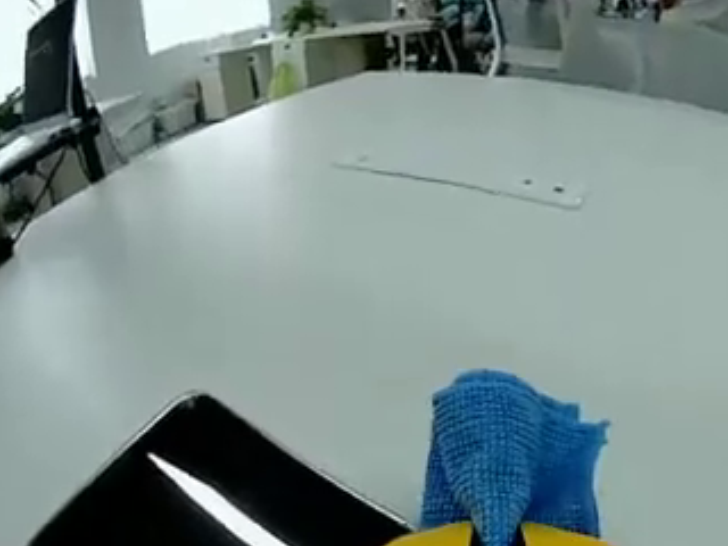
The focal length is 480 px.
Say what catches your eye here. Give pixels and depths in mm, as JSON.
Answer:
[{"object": "cloth", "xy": [501, 453], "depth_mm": 101}]

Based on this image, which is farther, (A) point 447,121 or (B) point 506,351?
(A) point 447,121

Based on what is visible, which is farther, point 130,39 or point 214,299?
point 130,39

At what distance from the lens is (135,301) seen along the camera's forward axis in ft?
1.230

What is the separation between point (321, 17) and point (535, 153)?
4.130 metres

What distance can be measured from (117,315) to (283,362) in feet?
0.593

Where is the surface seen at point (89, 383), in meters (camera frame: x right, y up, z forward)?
(-0.199, -0.071, 0.293)

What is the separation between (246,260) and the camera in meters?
0.397

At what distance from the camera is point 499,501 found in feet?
0.307

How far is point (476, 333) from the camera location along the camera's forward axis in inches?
10.75

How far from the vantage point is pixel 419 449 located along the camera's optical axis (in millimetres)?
209

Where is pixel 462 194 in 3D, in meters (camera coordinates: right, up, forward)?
(0.093, 0.076, 0.447)

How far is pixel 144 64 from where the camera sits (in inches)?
166.87

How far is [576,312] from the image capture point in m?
0.273

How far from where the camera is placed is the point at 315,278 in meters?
0.353

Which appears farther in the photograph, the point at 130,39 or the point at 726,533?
the point at 130,39

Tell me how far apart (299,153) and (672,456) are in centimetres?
57.7

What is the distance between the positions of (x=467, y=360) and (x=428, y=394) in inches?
1.27
